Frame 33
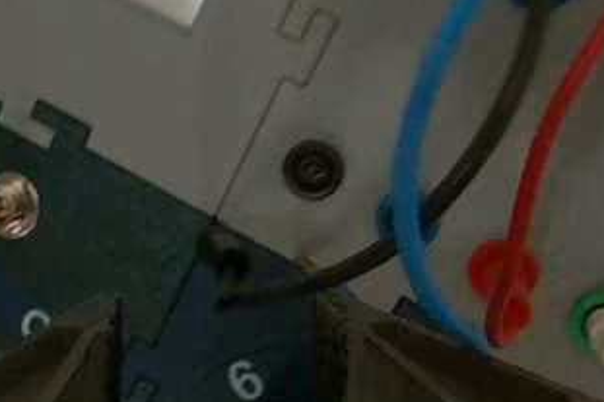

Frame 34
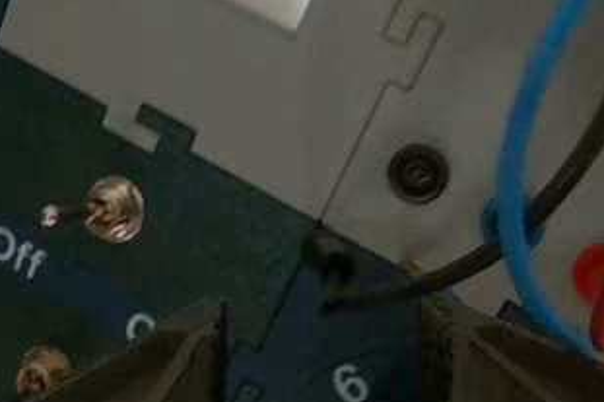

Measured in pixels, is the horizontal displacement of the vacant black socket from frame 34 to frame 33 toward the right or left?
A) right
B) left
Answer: B) left
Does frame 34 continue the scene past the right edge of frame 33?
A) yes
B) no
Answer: B) no
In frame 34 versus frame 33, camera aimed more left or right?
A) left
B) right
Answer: A) left
